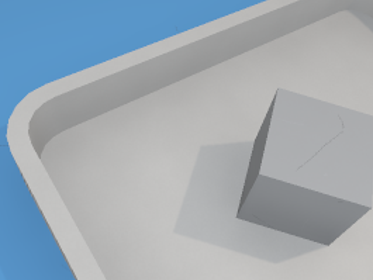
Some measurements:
Operator: i need the depth for the cube at (310, 168)
a. 14.5 cm
b. 6.7 cm
Robot: a
Operator: i need the depth for the spot at pixel (121, 165)
a. 37.2 cm
b. 18.1 cm
Robot: b
Operator: i need the depth for the tray at (192, 145)
a. 19.0 cm
b. 8.7 cm
Robot: a
Operator: i need the depth for the spot at pixel (210, 110)
a. 20.0 cm
b. 9.2 cm
Robot: a
Operator: i need the depth for the spot at pixel (280, 20)
a. 5.8 cm
b. 11.2 cm
c. 3.0 cm
d. 21.7 cm
Robot: d
Operator: i need the depth for the spot at pixel (94, 130)
a. 34.2 cm
b. 18.9 cm
Robot: b
Operator: does the camera sit more than 8 cm from the spot at pixel (370, 127)
a. Yes
b. No
Robot: a
